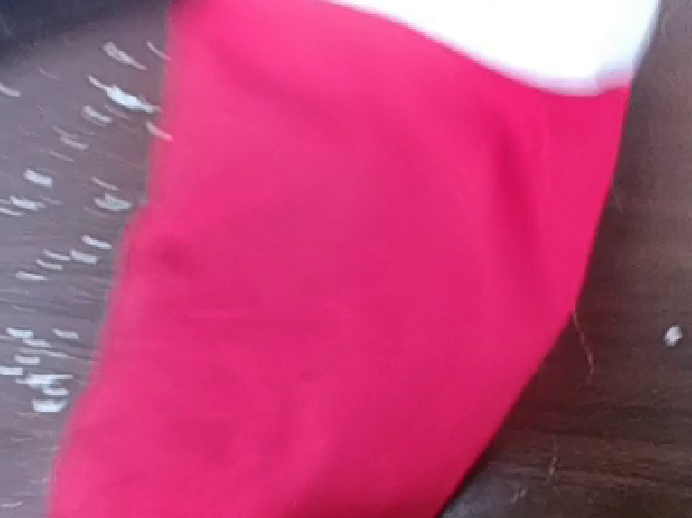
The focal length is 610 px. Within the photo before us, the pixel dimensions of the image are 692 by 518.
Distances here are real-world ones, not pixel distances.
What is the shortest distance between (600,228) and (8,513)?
0.191 m

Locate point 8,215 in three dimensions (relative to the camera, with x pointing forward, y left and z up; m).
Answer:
(0.175, 0.107, 0.015)

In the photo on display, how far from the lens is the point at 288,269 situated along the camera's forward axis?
0.119 m

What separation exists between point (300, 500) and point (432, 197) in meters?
0.059

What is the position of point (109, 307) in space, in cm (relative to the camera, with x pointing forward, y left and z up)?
(15.3, 6.2, -1.2)

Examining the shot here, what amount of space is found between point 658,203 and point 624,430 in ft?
0.141

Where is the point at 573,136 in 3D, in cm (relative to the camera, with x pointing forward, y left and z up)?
(10.2, -4.0, 2.2)

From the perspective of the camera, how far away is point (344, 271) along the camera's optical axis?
0.115 meters

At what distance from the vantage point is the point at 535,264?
0.335 ft

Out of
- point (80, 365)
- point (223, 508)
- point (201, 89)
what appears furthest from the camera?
point (80, 365)

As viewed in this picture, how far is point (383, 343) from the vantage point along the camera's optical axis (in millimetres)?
108

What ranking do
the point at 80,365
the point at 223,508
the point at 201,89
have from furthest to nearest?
the point at 80,365
the point at 201,89
the point at 223,508

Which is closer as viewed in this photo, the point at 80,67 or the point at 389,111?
the point at 389,111

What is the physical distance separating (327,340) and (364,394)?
0.012 m

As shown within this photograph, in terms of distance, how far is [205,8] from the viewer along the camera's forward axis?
13.4 cm

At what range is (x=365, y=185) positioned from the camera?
117 mm

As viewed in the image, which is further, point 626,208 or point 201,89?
point 201,89

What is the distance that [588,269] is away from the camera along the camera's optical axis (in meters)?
0.109

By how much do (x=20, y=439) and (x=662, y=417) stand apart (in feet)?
0.572

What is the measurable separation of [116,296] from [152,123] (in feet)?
0.152

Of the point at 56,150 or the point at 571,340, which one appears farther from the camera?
the point at 56,150

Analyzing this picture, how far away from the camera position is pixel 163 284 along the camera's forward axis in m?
0.127

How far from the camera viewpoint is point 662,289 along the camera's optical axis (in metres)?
0.103
